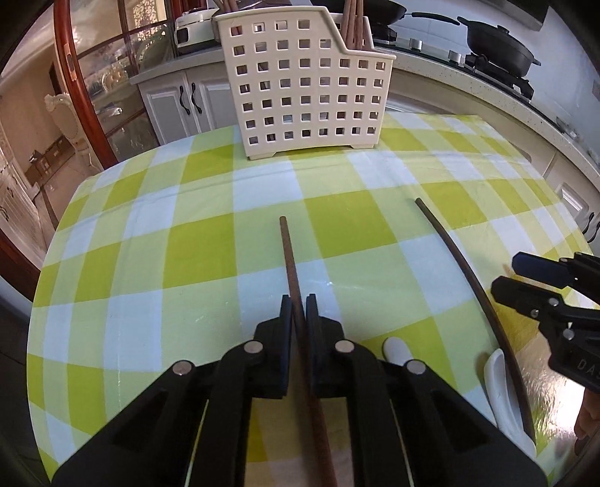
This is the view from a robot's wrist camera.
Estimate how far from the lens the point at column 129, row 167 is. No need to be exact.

10 in

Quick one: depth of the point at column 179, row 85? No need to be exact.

24 in

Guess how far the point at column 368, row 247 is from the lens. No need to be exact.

6 in

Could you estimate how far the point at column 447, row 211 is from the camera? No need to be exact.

7 in

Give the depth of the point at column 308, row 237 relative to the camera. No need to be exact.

6 in

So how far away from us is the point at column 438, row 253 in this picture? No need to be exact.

6 in

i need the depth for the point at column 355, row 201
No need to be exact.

7 in

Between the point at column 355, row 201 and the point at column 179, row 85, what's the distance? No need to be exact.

34 in

